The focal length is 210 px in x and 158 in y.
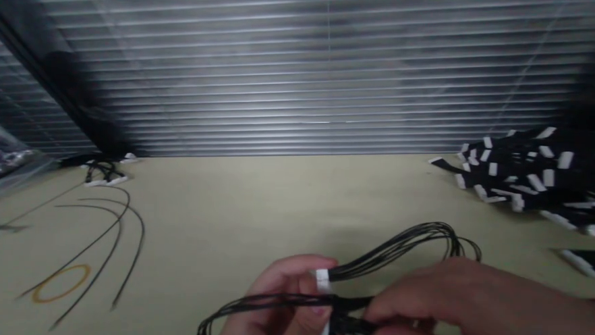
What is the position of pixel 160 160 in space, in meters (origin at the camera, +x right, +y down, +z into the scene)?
(-0.318, -0.025, 0.535)

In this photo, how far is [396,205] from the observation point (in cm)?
32.4

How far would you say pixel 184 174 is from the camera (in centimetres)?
46.3

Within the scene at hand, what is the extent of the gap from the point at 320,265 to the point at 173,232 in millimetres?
247

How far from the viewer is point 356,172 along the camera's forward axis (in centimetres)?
41.9

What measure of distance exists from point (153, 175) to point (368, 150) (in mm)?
461

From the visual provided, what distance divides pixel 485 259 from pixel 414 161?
0.845 feet

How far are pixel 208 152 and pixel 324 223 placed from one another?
1.290ft

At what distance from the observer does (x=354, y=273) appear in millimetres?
158

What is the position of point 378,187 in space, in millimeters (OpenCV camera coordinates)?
(145, 45, 370)

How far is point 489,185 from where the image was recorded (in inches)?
12.62

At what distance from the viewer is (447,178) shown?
372 millimetres

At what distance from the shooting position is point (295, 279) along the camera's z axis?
0.590 feet

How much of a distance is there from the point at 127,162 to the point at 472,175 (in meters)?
0.703

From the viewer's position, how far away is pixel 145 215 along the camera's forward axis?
0.360m

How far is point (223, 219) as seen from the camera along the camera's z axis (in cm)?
33.3

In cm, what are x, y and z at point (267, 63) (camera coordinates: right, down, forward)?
(-6.3, -30.2, 44.8)
